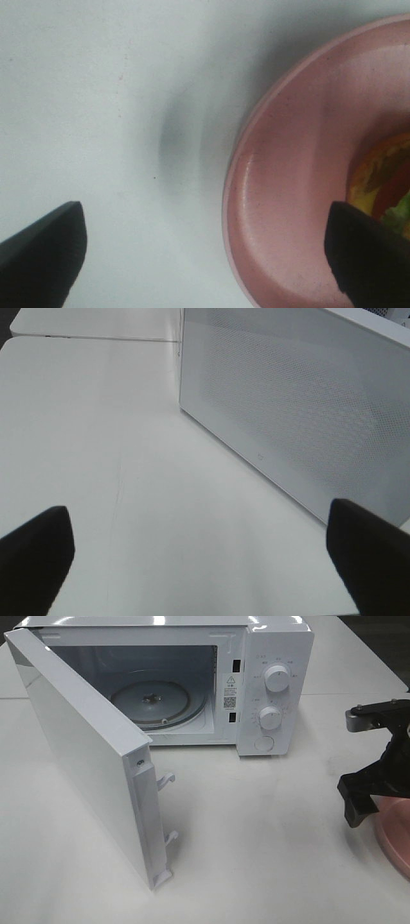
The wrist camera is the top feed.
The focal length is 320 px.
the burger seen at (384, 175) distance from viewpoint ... 6.8 inches
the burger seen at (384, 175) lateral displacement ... right: 3.8 inches
